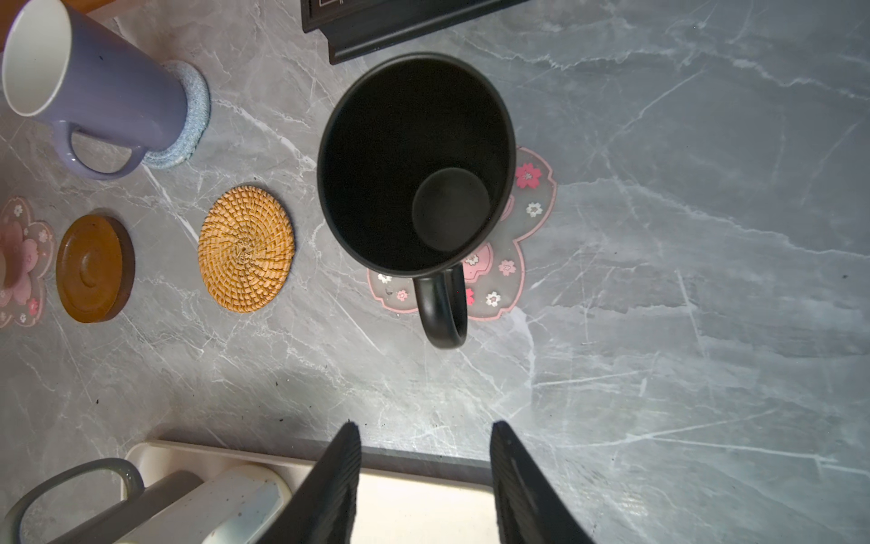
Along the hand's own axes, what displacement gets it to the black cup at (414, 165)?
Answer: 0.2 in to the left / 2.0 in up / 5.9 in forward.
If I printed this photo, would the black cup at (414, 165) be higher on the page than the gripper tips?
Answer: Yes.
